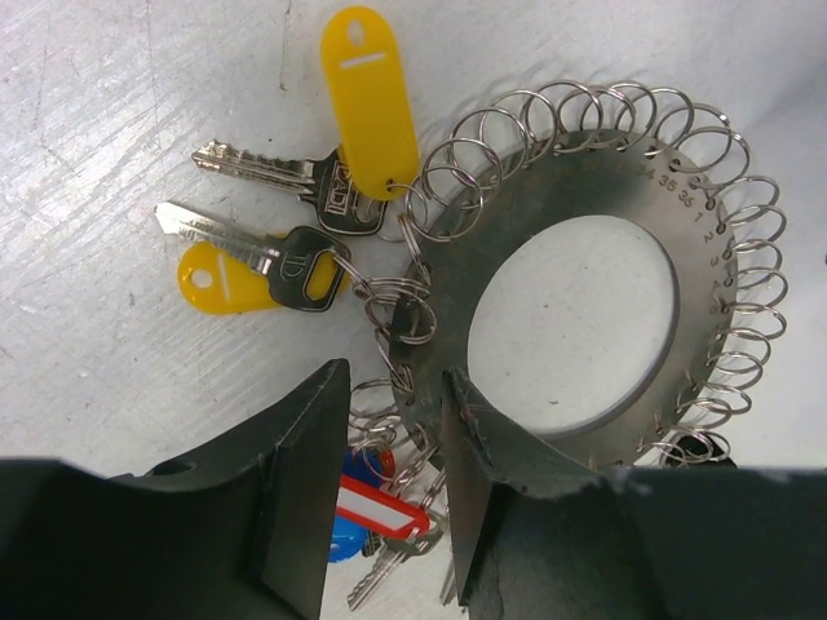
Which direction and how far sideways to align the fingertips with the yellow key at pixel column 359, row 54? Give it in m.
Left 0.009 m
In gripper-forward terms, how far away is the yellow key at pixel column 359, row 54 from the tips?
[a] 0.033 m
[b] 0.133 m
[c] 0.052 m
[d] 0.083 m
c
